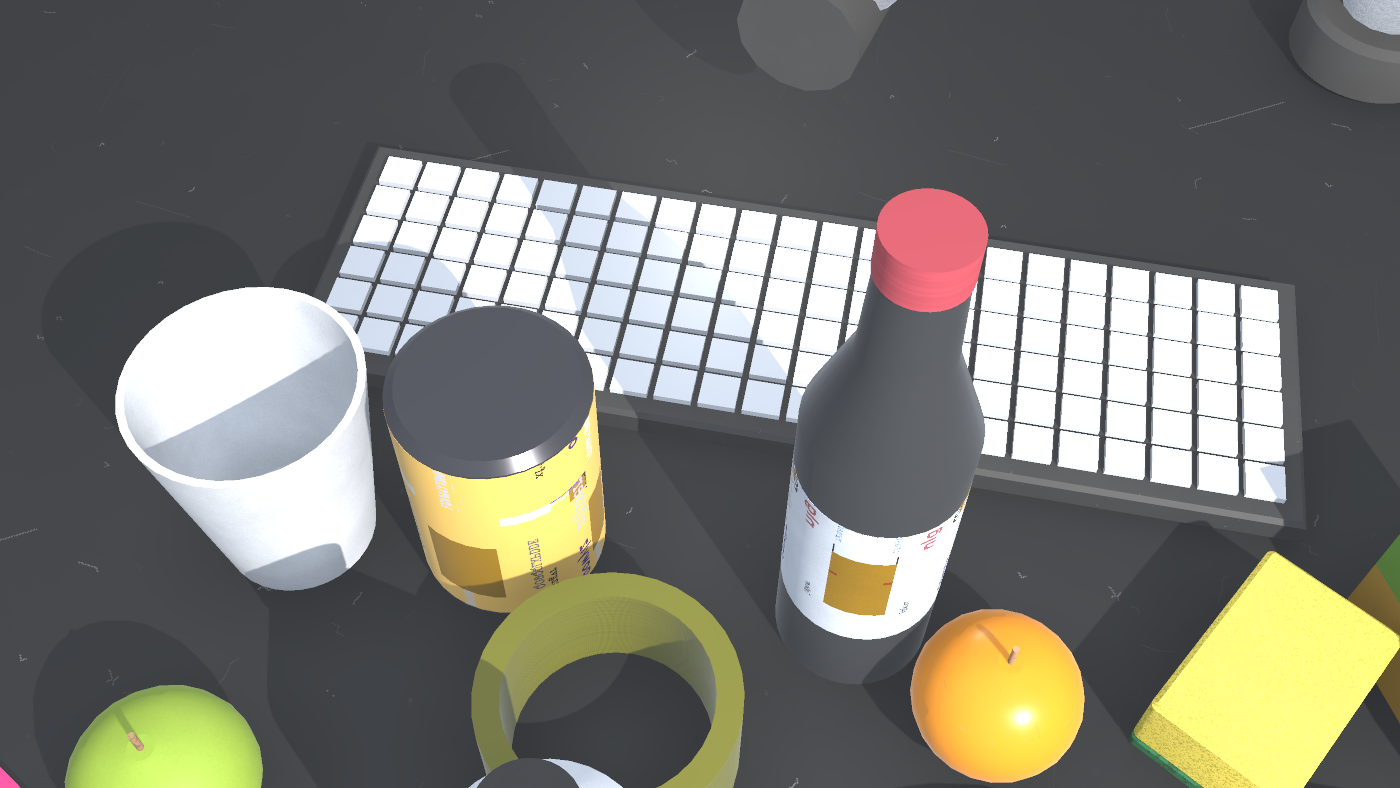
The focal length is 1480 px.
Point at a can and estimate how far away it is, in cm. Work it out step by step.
Location: (498, 452)
Edge pixels: (405, 484), (597, 428)
Size in the image = sqrt((597 - 405)**2 + (484 - 428)**2) = 200 px
Actual size ~ 7.0 cm
Distance = focal length * actual size / size in the image = 1480 * 7.0 / 200 = 51.8 cm
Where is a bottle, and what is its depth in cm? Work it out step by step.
Location: (885, 451)
Edge pixels: (797, 424), (982, 448)
Size in the image = sqrt((982 - 797)**2 + (448 - 424)**2) = 187 px
Actual size ~ 5.8 cm
Distance = focal length * actual size / size in the image = 1480 * 5.8 / 187 = 45.9 cm
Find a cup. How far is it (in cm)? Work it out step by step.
Location: (255, 418)
Edge pixels: (173, 313), (372, 534)
Size in the image = sqrt((372 - 173)**2 + (534 - 313)**2) = 297 px
Actual size ~ 11.6 cm
Distance = focal length * actual size / size in the image = 1480 * 11.6 / 297 = 57.8 cm
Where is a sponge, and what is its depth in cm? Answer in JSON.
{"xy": [1266, 684], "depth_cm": 53.5}
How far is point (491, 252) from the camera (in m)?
0.67
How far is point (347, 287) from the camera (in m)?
0.66
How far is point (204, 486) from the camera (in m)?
0.50
